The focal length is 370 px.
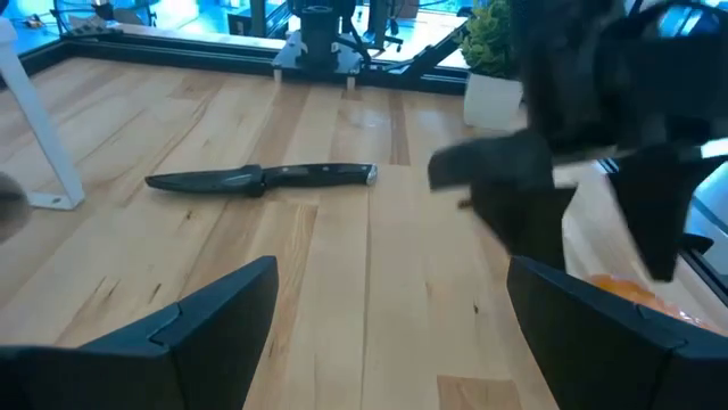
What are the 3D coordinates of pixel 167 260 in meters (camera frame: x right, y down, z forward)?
(-0.141, 0.036, 0.259)

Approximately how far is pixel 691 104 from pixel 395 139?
0.297 metres

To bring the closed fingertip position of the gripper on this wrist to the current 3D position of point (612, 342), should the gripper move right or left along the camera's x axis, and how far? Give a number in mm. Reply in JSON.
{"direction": "right", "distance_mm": 36}

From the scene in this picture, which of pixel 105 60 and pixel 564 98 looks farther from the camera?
pixel 105 60

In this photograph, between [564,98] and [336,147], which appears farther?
[336,147]

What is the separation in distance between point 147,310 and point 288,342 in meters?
0.091

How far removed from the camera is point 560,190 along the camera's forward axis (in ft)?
0.560

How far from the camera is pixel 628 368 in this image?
65 millimetres

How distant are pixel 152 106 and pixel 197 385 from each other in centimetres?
46.4

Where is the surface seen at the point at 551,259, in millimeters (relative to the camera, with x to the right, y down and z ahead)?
(94, 26, 187)

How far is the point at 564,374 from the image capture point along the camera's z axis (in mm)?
82

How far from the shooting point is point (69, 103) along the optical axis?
1.396 feet

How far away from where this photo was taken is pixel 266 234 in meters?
0.289

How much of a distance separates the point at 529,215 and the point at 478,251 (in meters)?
0.122

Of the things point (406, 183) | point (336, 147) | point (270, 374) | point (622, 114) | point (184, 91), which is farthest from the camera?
point (184, 91)

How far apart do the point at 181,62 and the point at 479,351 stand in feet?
1.827

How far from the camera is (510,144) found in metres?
0.159

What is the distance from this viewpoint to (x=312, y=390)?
0.200 meters

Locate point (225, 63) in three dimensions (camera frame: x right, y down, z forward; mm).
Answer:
(-209, -216, 545)

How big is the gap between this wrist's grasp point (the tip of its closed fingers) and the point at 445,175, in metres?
0.084

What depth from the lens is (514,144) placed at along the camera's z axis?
160 mm

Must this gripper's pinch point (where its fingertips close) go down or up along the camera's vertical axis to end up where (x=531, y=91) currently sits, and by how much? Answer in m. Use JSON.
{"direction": "up", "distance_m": 0.084}

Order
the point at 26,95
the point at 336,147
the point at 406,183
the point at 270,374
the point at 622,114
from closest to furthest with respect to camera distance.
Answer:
the point at 622,114
the point at 270,374
the point at 26,95
the point at 406,183
the point at 336,147

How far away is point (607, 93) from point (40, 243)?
0.369 metres

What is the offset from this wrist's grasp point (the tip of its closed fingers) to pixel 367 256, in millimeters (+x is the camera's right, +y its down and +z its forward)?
(-9, 18, 172)

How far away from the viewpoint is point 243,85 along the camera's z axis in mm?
511

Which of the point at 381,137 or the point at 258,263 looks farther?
the point at 381,137
